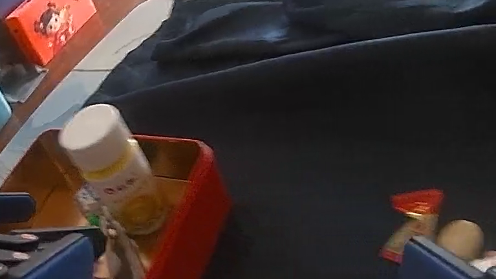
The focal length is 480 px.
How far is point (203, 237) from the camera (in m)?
0.343
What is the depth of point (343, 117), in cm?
41.0
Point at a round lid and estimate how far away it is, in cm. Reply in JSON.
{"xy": [96, 137], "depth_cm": 30.4}
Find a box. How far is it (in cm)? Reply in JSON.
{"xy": [59, 6], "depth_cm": 224.4}
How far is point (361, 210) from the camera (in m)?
0.350
